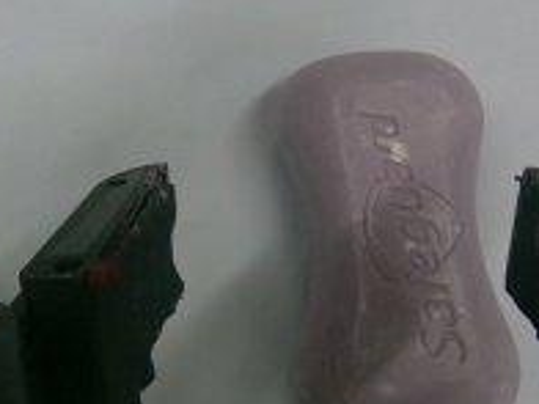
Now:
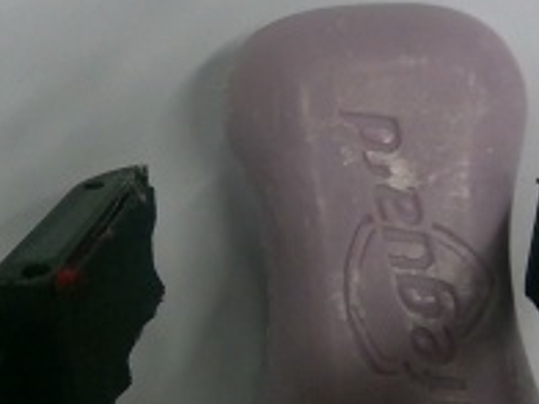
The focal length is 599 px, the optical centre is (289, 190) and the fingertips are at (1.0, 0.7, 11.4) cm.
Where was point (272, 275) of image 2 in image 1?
[314, 224]
